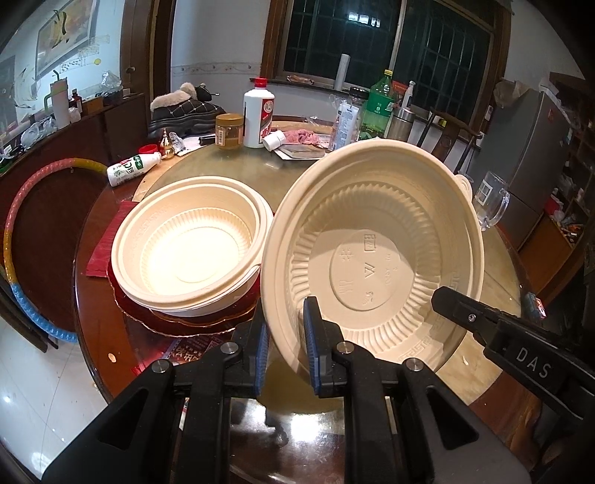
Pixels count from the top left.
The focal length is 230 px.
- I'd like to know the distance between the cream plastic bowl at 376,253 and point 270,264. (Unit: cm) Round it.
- Around 9 cm
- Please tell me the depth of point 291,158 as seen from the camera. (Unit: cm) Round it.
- Around 53 cm
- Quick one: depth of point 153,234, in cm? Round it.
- Around 21 cm
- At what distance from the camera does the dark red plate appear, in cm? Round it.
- Around 18 cm
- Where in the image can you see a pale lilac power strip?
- Not in the image
